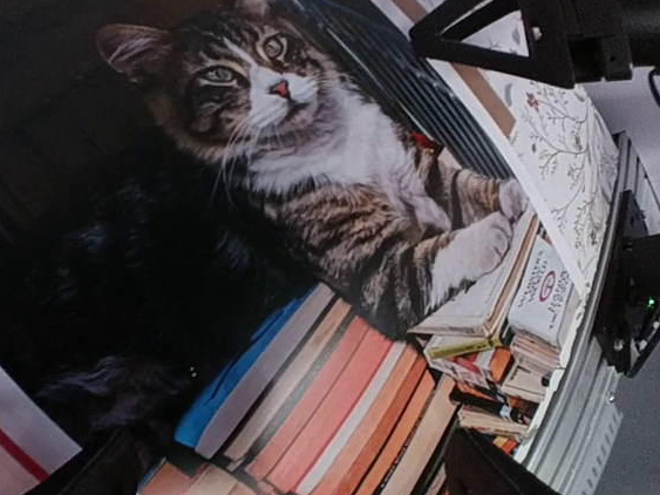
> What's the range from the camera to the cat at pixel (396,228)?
Roughly 18.4 cm.
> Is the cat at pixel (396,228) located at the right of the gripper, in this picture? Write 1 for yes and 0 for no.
1
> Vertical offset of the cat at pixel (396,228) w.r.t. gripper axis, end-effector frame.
1.9 cm up.
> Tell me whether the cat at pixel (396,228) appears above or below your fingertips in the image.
Above.
